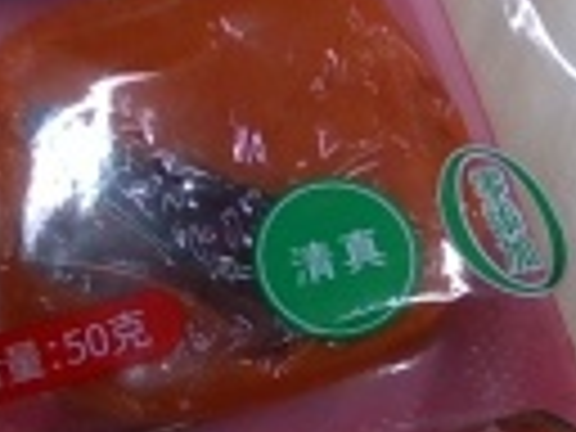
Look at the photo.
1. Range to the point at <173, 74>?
approx. 11.0 centimeters
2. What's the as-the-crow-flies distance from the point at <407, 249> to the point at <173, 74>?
approx. 3.3 centimeters
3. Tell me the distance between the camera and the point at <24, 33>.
approx. 11.7 centimeters
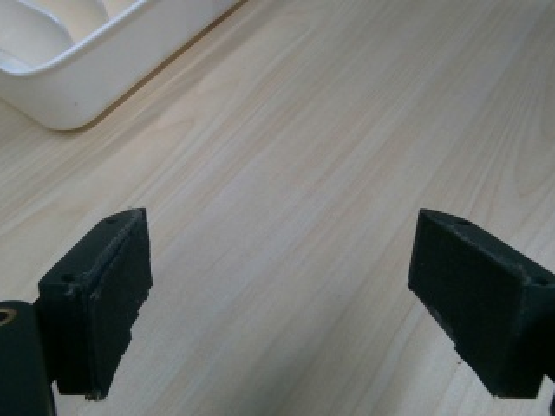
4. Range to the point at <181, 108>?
approx. 22.7 centimeters
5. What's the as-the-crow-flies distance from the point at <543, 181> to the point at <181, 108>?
approx. 19.8 centimeters
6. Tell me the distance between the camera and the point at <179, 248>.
approx. 17.7 centimeters
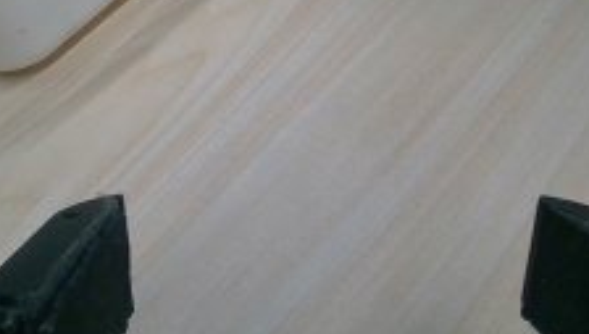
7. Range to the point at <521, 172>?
approx. 18.4 centimeters
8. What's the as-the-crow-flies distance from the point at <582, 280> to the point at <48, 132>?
approx. 18.2 centimeters
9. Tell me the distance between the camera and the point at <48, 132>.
approx. 20.6 centimeters
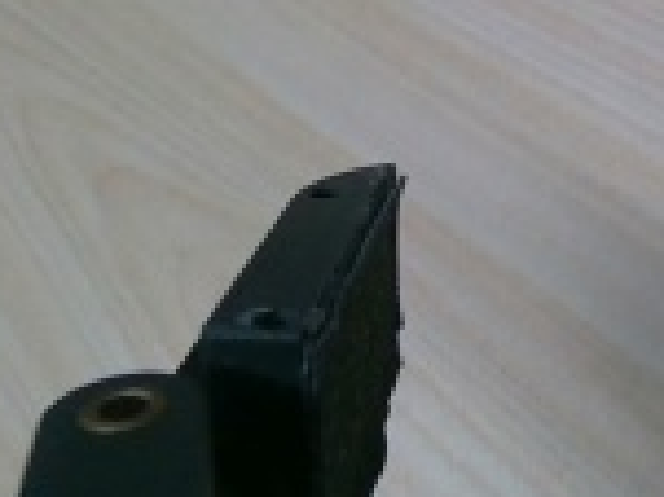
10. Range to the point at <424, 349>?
approx. 16.1 centimeters
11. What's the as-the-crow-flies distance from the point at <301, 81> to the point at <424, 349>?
approx. 6.9 centimeters
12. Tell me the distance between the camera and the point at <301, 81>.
approx. 20.2 centimeters
